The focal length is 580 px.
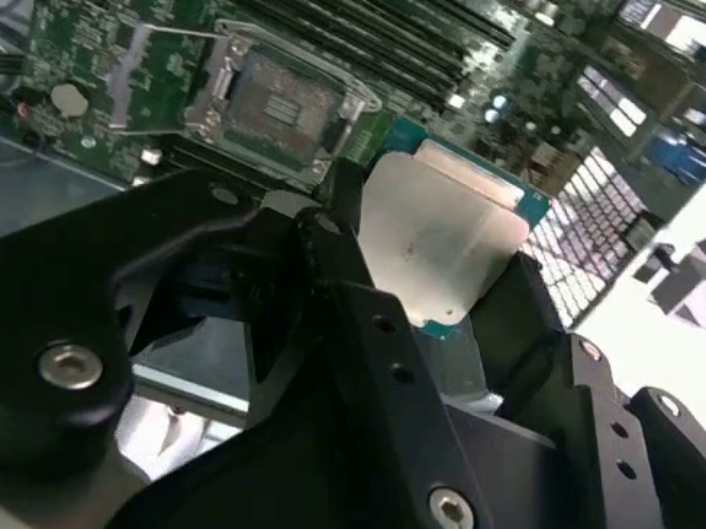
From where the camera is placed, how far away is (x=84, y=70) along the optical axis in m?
0.342

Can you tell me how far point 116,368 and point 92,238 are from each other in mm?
25

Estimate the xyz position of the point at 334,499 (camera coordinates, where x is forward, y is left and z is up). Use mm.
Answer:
(68, 2, -28)

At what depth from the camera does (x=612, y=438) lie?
86 millimetres

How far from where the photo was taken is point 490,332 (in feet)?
0.464

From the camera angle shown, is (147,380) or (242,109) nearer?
(147,380)

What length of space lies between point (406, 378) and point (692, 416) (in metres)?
0.067

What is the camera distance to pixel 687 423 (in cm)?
10.4

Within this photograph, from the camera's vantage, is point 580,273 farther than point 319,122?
No

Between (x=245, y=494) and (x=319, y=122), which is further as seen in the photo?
(x=319, y=122)

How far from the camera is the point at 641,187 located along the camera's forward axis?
25.7 cm

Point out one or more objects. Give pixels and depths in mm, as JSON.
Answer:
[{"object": "cpu", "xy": [444, 235], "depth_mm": 142}]

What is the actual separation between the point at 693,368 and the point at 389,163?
462mm

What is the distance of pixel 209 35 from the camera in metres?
0.299

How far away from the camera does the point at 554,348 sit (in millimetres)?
118

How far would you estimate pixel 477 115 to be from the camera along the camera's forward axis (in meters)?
0.345

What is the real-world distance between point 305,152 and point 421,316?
0.744ft

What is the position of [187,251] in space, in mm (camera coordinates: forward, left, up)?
(93, 26, 2)
